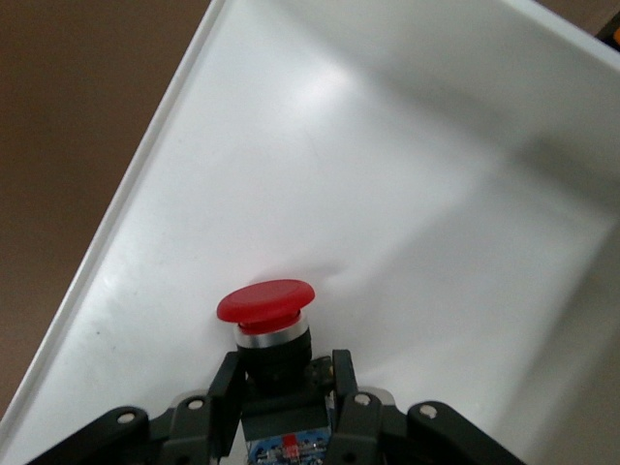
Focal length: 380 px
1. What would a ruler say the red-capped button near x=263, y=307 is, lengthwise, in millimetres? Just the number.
38
